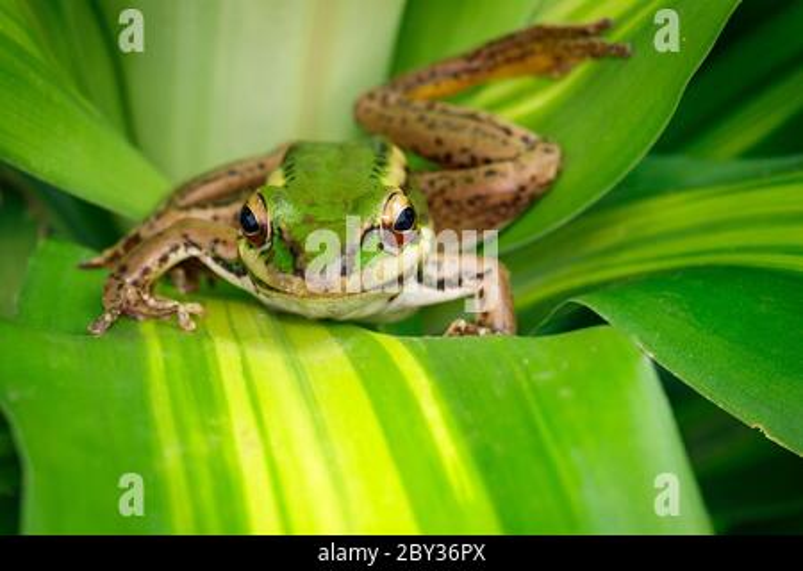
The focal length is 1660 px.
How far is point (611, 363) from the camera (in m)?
0.118
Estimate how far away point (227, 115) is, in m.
0.152
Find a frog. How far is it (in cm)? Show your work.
Location: (366, 202)
Edges: (93, 325), (629, 52)
Size in the image = √((629 − 93)² + (325 − 52)²) = 602 px
Physical size ≈ 5.4 cm
Distance = focal length × physical size / size in the image = 1660 × 5.4 / 602 = 14.9 cm
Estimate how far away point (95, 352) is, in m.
0.120
